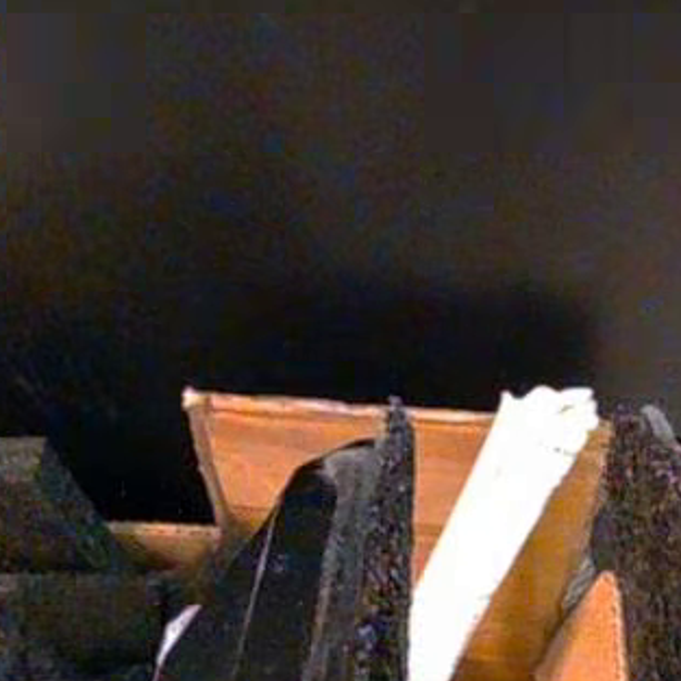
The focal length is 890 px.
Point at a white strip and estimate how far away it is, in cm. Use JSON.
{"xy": [538, 438], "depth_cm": 28.5}
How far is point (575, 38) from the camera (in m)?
0.24
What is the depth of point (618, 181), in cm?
26.9
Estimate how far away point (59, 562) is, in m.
0.37
